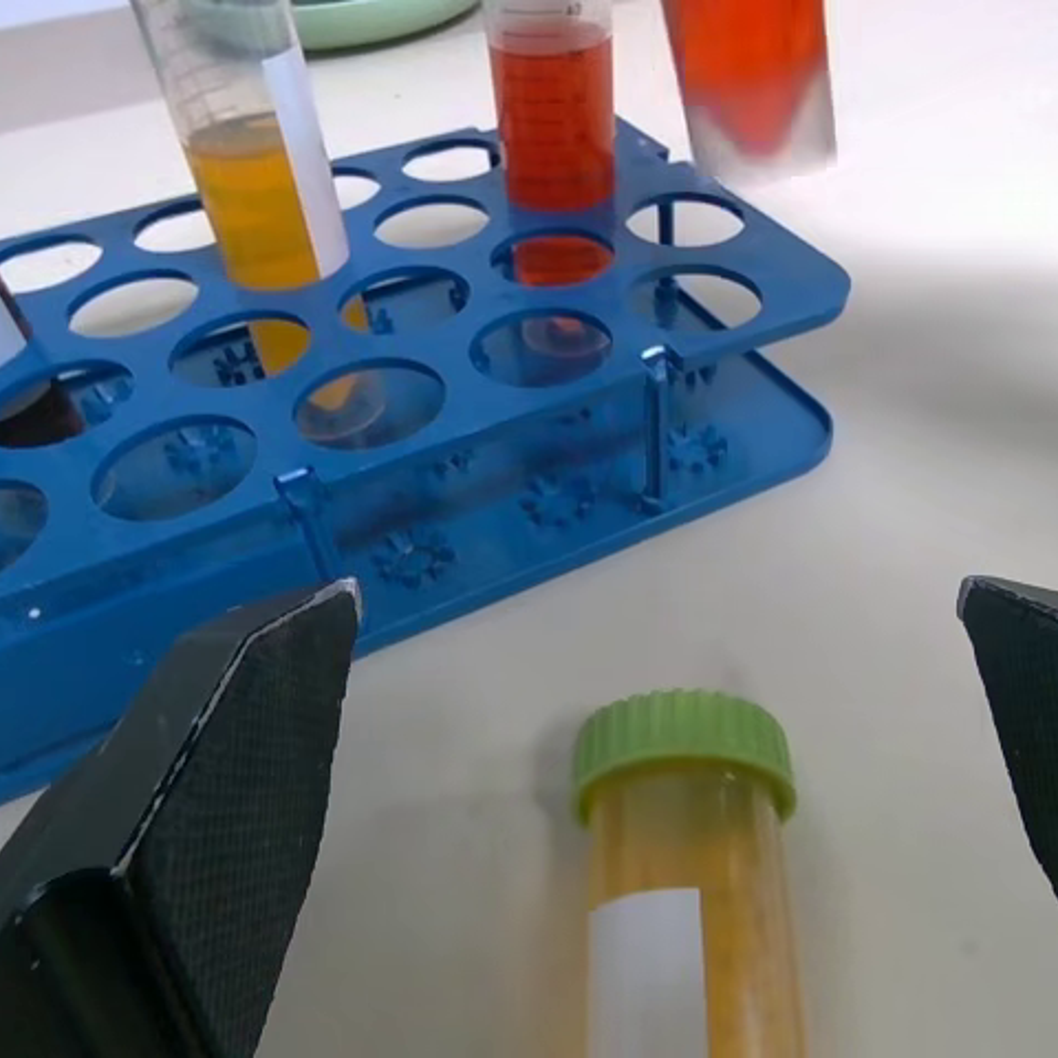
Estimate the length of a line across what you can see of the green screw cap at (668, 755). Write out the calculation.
Actual span ~ 3.2 cm
Edge pixels: (573, 758), (787, 753)
Span in the image = sqrt((787 - 573)**2 + (758 - 753)**2) = 214 px
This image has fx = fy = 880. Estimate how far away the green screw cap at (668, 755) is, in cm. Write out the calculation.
Depth = focal length * actual span / span in the image = 880 * 3.2 / 214 = 13.2 cm
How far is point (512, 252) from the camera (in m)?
0.211
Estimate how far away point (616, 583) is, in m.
0.190
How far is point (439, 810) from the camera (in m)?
0.154
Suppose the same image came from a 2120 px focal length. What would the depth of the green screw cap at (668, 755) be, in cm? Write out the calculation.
Depth = focal length * actual span / span in the image = 2120 * 3.2 / 214 = 31.7 cm
